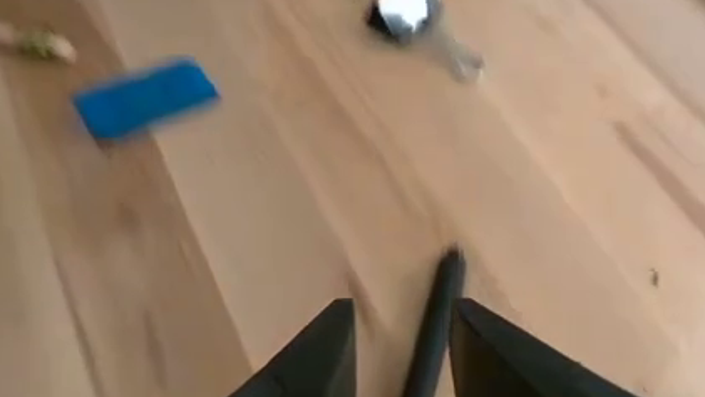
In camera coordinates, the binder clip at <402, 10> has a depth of 24.9 centimeters.
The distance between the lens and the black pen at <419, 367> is 16.7 centimeters.
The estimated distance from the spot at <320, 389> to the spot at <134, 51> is 19.7 centimeters.
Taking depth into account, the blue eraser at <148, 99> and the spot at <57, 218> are 5.5 centimeters apart.
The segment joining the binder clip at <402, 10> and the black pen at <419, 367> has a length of 15.9 centimeters.
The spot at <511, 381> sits 7.1 centimeters from the camera.
